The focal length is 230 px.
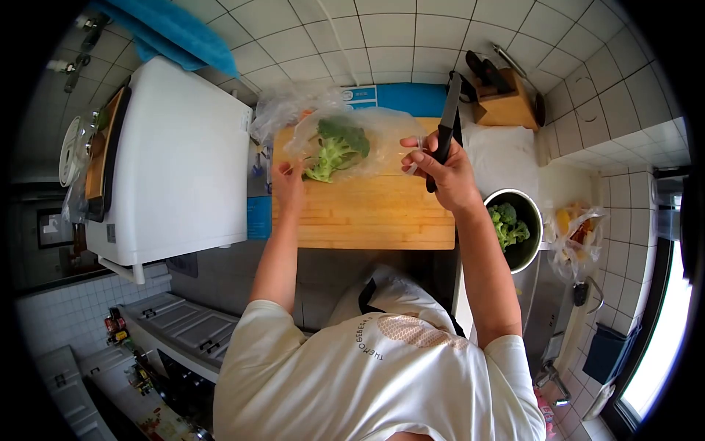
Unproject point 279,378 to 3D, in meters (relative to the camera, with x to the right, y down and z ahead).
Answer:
(-0.082, 0.167, 0.201)

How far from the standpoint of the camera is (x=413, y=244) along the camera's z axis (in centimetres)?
49.0

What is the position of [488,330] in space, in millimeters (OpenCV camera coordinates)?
(211, 159, 280)

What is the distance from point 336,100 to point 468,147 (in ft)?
1.144

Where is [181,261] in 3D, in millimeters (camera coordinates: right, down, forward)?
(-1610, 317, 1661)

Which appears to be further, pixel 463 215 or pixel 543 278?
pixel 543 278

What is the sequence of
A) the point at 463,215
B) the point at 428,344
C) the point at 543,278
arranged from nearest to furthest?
1. the point at 428,344
2. the point at 463,215
3. the point at 543,278

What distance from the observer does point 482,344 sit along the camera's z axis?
293 mm

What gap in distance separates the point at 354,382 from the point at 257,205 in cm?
52.2

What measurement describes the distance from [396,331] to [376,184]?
13.12 inches

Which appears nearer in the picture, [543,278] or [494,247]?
[494,247]

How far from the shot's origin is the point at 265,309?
1.080ft

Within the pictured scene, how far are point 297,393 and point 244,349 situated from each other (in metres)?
0.106

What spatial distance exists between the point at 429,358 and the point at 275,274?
294 mm

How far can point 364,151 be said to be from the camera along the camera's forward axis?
455mm

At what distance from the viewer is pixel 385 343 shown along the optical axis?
253 mm

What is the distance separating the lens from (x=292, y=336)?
0.293 metres

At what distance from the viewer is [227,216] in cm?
46.0

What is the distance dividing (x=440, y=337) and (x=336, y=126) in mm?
393

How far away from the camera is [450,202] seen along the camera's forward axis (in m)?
0.280

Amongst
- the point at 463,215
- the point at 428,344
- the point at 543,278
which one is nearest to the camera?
the point at 428,344

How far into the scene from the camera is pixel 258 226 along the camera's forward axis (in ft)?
1.944
